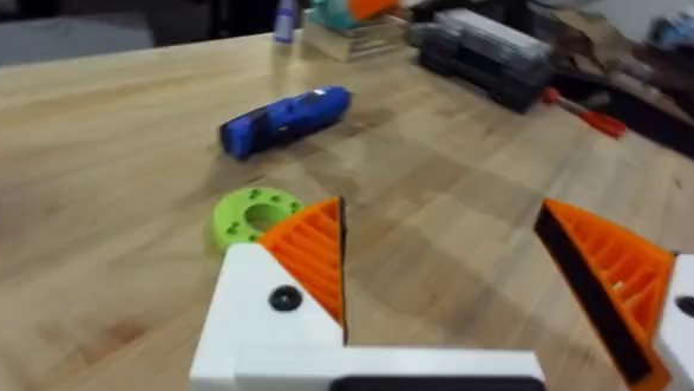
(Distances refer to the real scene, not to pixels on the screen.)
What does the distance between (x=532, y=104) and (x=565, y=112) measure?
3.79 inches

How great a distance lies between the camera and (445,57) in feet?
2.672

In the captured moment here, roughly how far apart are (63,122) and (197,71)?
21.2 centimetres

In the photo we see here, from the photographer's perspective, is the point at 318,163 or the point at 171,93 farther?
the point at 171,93

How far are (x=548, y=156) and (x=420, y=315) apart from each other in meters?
0.429

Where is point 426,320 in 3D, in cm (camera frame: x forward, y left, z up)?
(35.8, -6.6, -10.4)

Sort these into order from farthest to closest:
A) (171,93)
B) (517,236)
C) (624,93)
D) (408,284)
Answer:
(624,93) > (171,93) > (517,236) > (408,284)

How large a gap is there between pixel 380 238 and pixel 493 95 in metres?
0.499

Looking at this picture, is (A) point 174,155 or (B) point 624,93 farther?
(B) point 624,93

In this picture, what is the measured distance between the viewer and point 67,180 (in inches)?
14.88

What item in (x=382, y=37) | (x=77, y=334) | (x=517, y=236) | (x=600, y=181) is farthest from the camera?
(x=382, y=37)

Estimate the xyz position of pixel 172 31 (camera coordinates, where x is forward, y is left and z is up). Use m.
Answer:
(2.613, 1.065, 1.003)

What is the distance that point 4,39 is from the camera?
47.09 inches

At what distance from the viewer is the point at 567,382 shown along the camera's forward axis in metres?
0.347

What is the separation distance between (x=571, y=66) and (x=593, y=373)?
1.085 meters

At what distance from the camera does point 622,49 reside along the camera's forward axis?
132.0 cm

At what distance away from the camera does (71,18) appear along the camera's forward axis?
1.397 meters

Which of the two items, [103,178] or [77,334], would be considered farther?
[103,178]

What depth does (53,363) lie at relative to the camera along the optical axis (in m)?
0.256

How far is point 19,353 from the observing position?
0.255 metres

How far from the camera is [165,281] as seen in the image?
32.1cm

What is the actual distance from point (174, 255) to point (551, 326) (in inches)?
13.16

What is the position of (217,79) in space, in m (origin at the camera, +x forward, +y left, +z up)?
(0.602, 0.182, 0.163)
